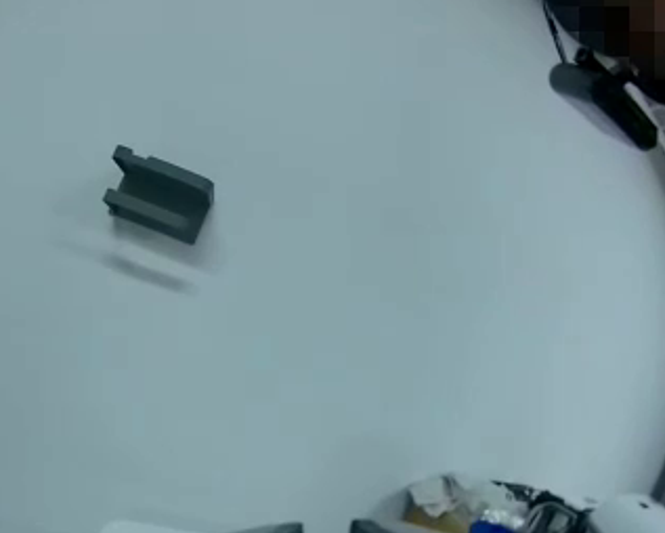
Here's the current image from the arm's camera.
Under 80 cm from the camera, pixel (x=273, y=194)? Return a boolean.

True

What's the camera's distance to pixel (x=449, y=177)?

76.8 cm

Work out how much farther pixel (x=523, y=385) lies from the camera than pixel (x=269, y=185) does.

20.3 cm

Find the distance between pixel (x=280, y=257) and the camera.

62.1 cm

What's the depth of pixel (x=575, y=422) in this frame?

93.7 cm

